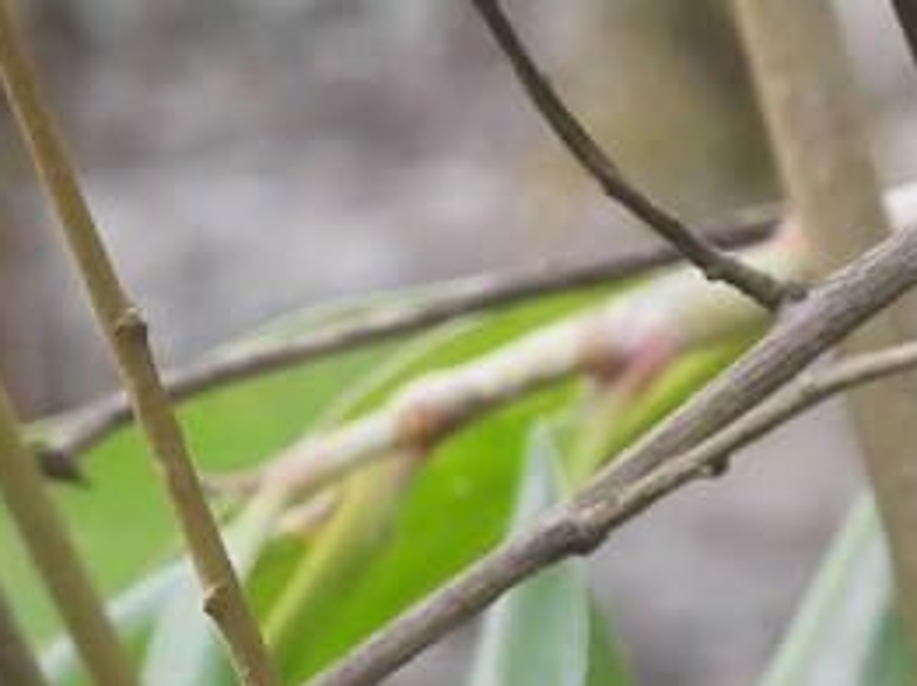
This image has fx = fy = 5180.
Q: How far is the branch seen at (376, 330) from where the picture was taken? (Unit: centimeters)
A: about 77 centimetres
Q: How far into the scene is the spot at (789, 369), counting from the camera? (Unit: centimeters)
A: about 54 centimetres
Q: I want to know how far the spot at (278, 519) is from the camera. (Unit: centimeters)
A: about 76 centimetres
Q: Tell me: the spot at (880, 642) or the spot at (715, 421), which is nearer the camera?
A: the spot at (715, 421)
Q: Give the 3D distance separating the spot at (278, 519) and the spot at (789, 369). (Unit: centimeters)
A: about 22 centimetres
